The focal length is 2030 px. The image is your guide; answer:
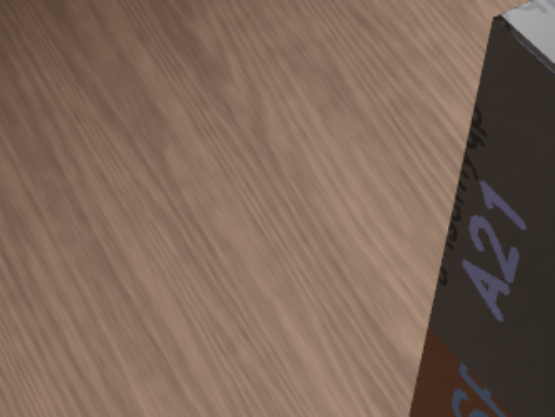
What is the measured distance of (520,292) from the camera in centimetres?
35.8

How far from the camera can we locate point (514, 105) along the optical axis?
337 mm

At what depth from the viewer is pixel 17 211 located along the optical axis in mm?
557

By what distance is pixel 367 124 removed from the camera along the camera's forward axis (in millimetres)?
590
